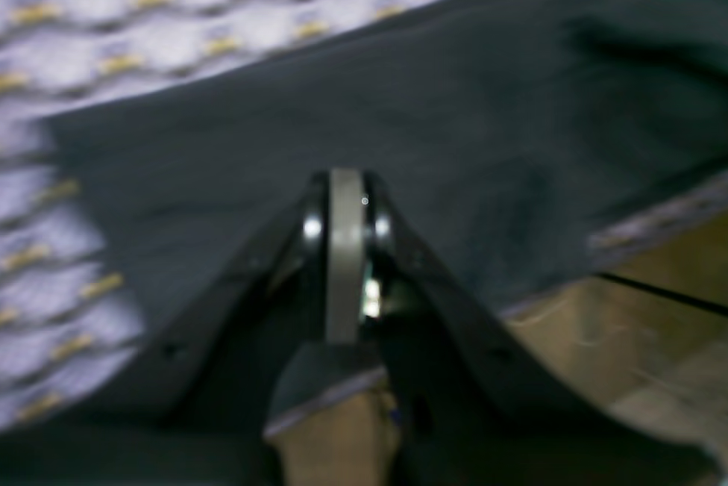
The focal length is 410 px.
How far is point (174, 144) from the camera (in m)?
0.143
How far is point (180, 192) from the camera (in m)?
0.148
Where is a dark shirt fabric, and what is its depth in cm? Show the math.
Location: (539, 107)
Endpoints: (409, 13), (502, 309)
Apparent span = √((502 - 409)² + (309 - 13)²) = 310 px
Physical span ≈ 14.2 cm
Depth = focal length · physical span / apparent span = 410 · 14.2 / 310 = 18.8 cm
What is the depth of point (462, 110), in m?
0.182
